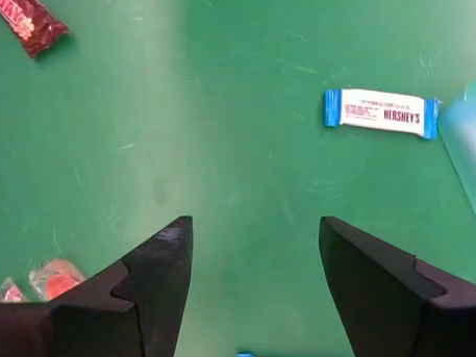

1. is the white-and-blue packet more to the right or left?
right
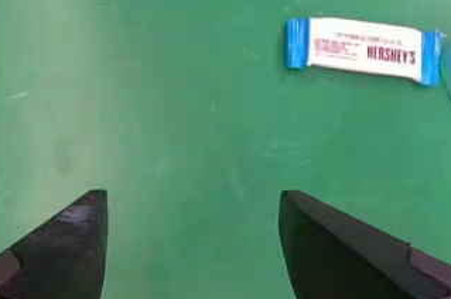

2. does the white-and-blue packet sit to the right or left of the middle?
right
